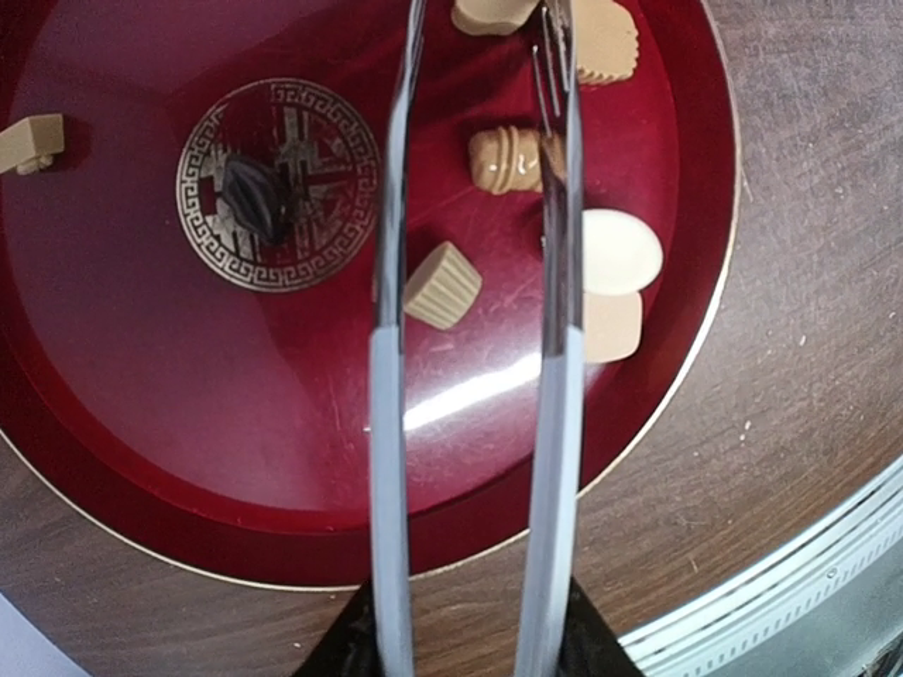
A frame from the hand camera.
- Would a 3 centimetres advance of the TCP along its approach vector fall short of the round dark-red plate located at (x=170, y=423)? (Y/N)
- Y.
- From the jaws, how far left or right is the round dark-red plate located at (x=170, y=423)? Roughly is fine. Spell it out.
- Twelve centimetres left.
